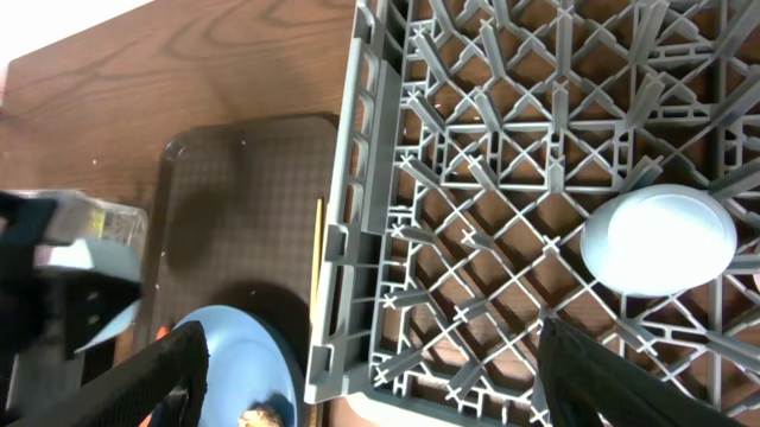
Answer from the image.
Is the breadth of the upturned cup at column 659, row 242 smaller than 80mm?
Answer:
Yep.
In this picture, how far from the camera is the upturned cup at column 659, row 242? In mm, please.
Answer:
206
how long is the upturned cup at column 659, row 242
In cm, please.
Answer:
9.3
